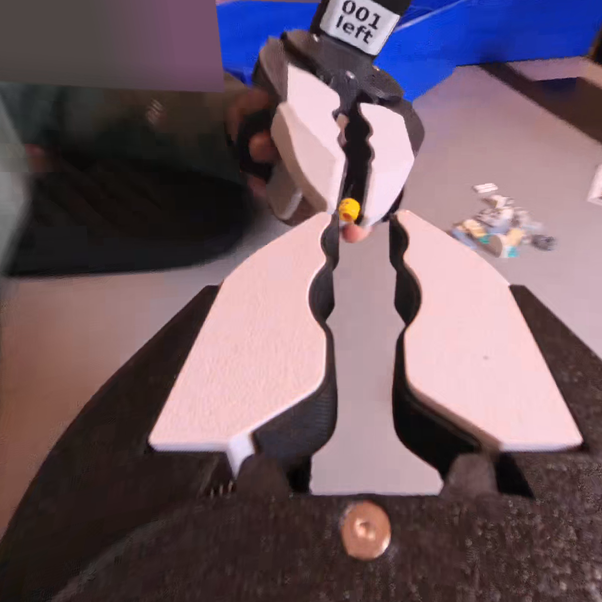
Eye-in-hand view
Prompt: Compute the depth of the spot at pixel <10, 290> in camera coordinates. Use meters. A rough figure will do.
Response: It's about 0.30 m away.

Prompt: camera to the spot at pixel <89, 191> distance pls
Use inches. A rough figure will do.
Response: Estimated at 13 in.

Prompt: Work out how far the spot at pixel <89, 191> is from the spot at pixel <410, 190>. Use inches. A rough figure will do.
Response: About 10 in apart.

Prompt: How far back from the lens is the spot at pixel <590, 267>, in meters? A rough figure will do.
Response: 0.27 m.

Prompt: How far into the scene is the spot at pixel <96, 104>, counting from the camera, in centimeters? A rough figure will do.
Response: 34 cm, roughly.

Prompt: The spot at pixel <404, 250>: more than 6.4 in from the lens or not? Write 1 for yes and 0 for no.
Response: 0

